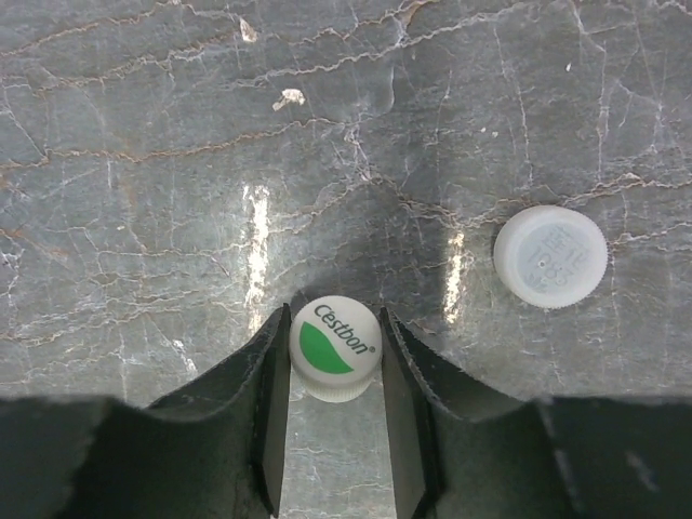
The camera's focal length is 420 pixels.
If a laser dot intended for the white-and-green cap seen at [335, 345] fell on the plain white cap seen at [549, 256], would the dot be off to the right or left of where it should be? right
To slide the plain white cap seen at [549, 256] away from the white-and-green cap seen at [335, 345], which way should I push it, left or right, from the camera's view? right
